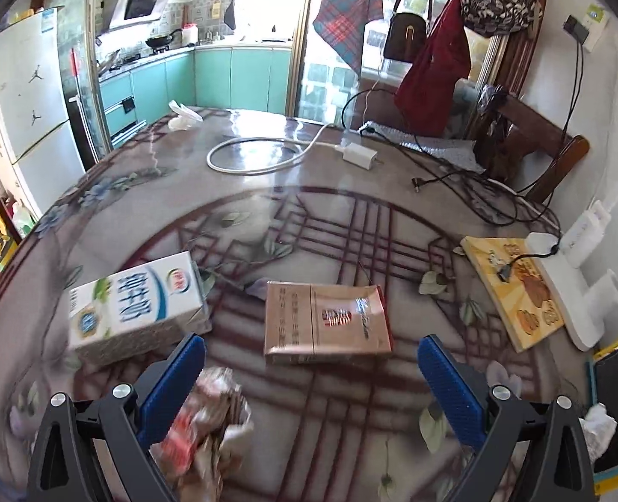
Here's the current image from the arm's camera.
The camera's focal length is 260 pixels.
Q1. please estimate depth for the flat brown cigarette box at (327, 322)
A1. 18 cm.

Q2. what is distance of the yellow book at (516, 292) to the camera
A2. 23 cm.

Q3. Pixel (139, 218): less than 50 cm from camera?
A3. Yep.

